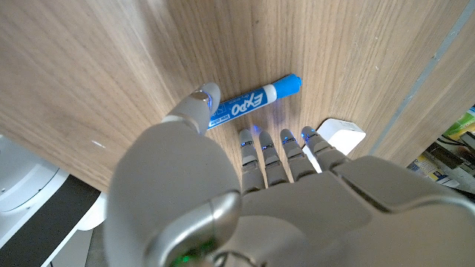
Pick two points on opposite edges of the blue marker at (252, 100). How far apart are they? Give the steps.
Real span ≈ 1.6 cm
Endpoints: (249, 92), (256, 108)
Span in pixels = sqrt((256 - 249)^2 + (108 - 92)^2) = 17 px
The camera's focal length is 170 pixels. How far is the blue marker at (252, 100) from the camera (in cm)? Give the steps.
Depth = focal length * real span / span in pixels = 170 * 1.6 / 17 = 16.0 cm
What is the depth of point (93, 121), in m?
0.138
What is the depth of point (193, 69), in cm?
13.6
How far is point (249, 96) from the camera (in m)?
0.158
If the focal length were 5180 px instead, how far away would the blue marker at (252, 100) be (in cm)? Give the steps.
Depth = focal length * real span / span in pixels = 5180 * 1.6 / 17 = 487.5 cm
